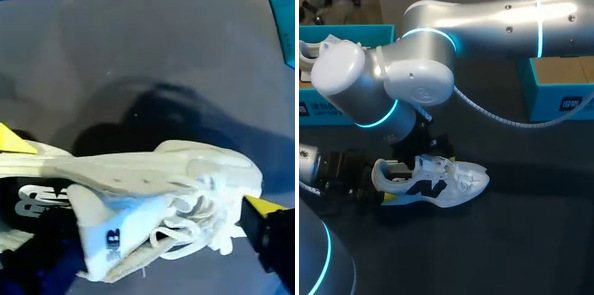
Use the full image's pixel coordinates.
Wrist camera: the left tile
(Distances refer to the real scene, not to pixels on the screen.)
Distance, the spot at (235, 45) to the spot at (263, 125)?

13.5 centimetres

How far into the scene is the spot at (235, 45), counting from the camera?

24.4 centimetres

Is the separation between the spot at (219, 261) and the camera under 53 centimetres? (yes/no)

yes

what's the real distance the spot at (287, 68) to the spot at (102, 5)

35.4 centimetres

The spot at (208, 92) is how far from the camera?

22.7 centimetres

